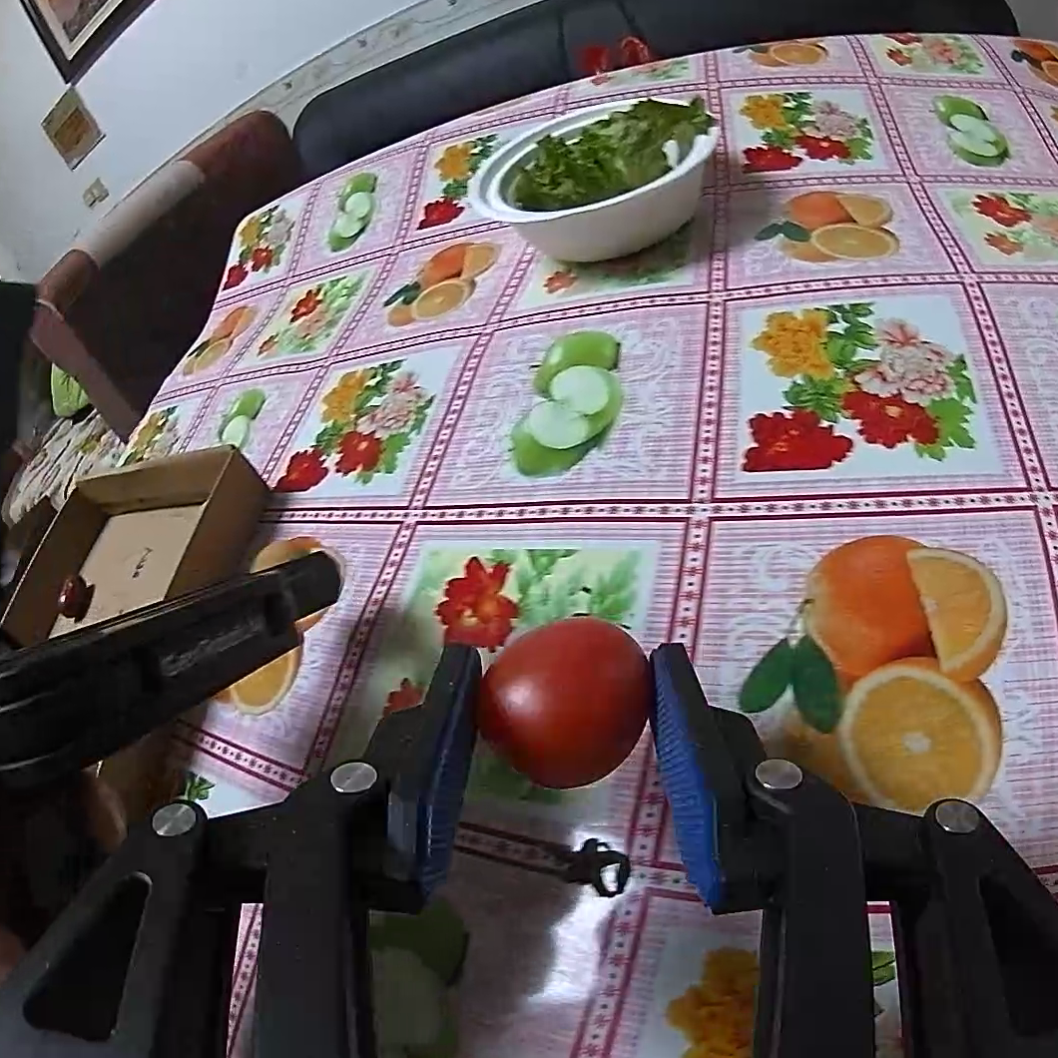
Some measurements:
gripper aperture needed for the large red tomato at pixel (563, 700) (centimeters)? Roughly 3.3cm
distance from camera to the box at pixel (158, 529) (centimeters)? Roughly 32.8cm
